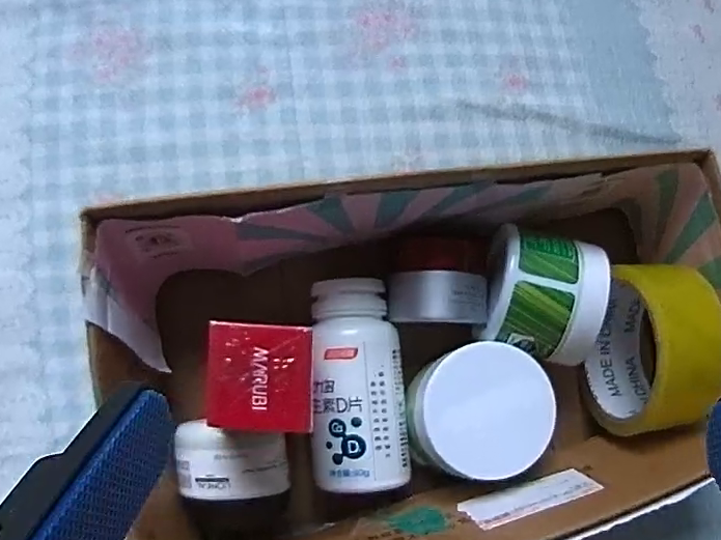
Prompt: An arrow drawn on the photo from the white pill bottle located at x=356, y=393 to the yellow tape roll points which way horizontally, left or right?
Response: right

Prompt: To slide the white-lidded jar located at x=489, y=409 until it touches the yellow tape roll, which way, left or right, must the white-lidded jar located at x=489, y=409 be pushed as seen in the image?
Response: right

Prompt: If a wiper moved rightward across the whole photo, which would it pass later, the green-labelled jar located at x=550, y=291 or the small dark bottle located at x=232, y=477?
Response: the green-labelled jar

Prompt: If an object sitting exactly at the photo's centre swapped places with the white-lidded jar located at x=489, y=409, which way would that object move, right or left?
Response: right

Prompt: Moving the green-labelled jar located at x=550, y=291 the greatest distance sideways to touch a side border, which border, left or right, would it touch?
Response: left

